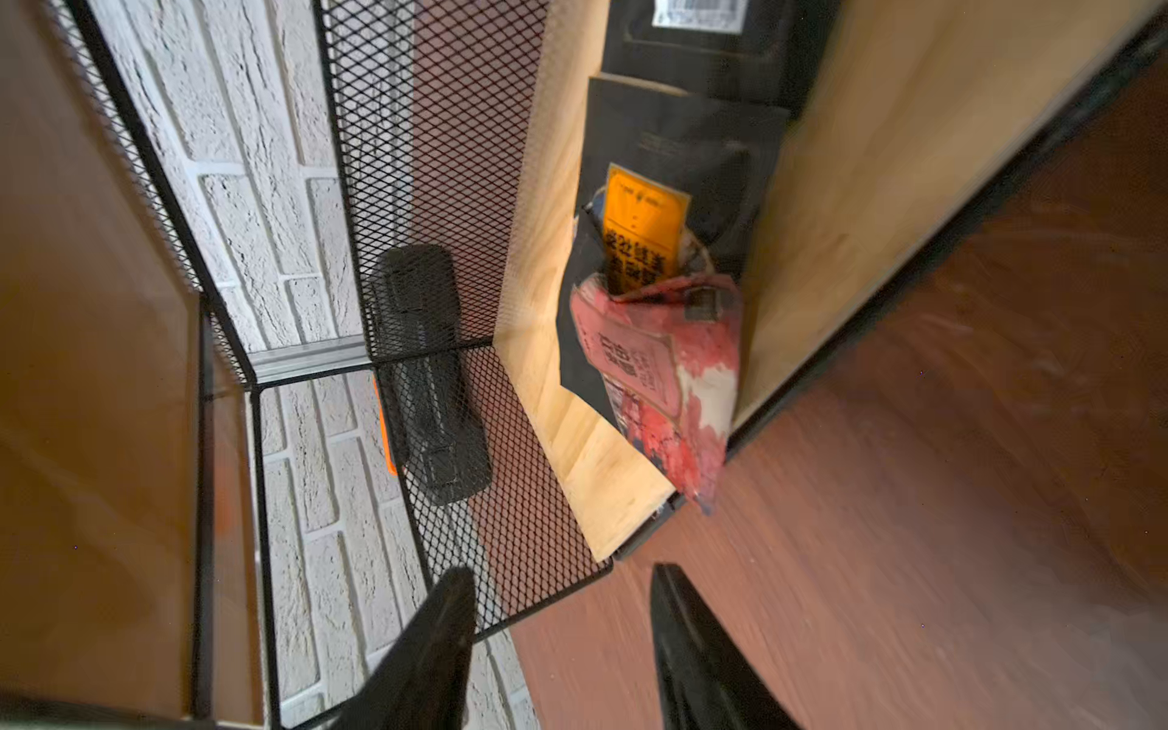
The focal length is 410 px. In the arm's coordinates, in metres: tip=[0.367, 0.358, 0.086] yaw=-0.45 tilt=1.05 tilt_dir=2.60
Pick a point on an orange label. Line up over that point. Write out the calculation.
Orange label: at (646, 208)
Going straight down, the gripper lands at: (774, 487)
Offset right in the picture ≈ -0.045 m
Offset up in the picture ≈ 0.076 m
Picture right, in the arm's axes = (cos(yaw), sin(yaw)) = (cos(-0.45), sin(-0.45)) = (0.900, -0.435)
Picture up, in the arm's axes = (-sin(yaw), cos(yaw)) = (0.435, 0.900)
Move = offset right × picture right + offset up × picture up = -0.045 × (0.900, -0.435) + 0.076 × (0.435, 0.900) = (-0.007, 0.088) m
New position = tip + move = (0.367, 0.358) + (-0.007, 0.088) = (0.360, 0.446) m
Length of the move = √((-0.007)² + 0.088²) = 0.088 m
Lined up before the move (within 0.02 m)? 0.088 ≥ 0.02, so no
